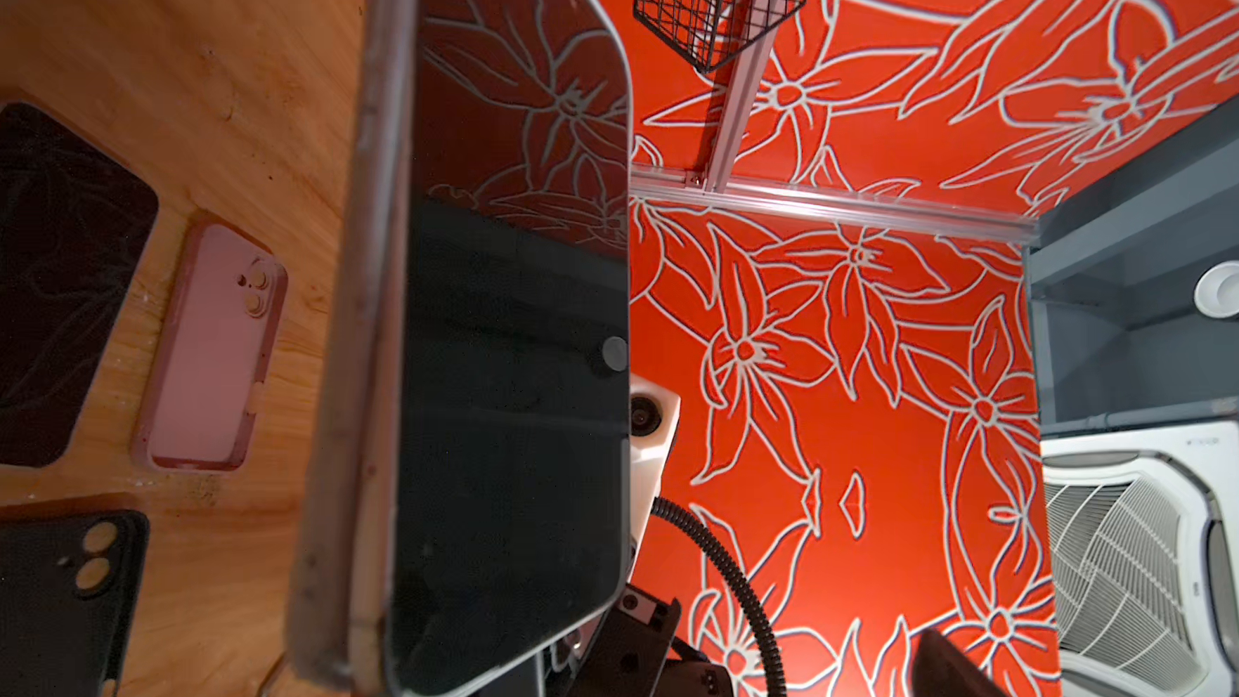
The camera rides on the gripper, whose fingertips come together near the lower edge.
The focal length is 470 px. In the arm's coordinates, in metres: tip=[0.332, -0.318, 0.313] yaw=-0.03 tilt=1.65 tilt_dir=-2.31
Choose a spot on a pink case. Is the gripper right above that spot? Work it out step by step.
Pink case: at (199, 407)
Spot straight below the gripper: (535, 664)
Gap right in the image ≈ -0.224 m
Gap up in the image ≈ -0.120 m, after correcting for the viewing angle (in raw pixels, the point is above the landing spot)
Image right, in the arm's axes = (cos(yaw), sin(yaw)) = (cos(-0.03), sin(-0.03)) = (1.000, -0.030)
Image up, in the arm's axes = (-sin(yaw), cos(yaw)) = (0.030, 1.000)
Move = gap right × image right + gap up × image up = -0.224 × (1.000, -0.030) + (-0.120) × (0.030, 1.000) = (-0.228, -0.113) m
Target = tip + move = (0.332, -0.318) + (-0.228, -0.113) = (0.104, -0.431) m
Distance to move = √((-0.228)² + (-0.113)²) = 0.254 m
Lined up (within 0.02 m)? 0.254 ≥ 0.02, so no
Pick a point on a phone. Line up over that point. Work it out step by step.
Phone: at (466, 528)
Spot straight below the gripper: (535, 664)
Gap right in the image ≈ 0.020 m, after correcting for the viewing angle (in raw pixels, the point is left of the landing spot)
Gap up in the image ≈ -0.021 m, after correcting for the viewing angle (in raw pixels, the point is above the landing spot)
Image right, in the arm's axes = (cos(yaw), sin(yaw)) = (cos(-0.03), sin(-0.03)) = (1.000, -0.030)
Image up, in the arm's axes = (-sin(yaw), cos(yaw)) = (0.030, 1.000)
Move = gap right × image right + gap up × image up = 0.020 × (1.000, -0.030) + (-0.021) × (0.030, 1.000) = (0.019, -0.022) m
Target = tip + move = (0.332, -0.318) + (0.019, -0.022) = (0.351, -0.340) m
Distance to move = √(0.019² + (-0.022)²) = 0.029 m
Lined up before moving (within 0.02 m)? 0.029 ≥ 0.02, so no
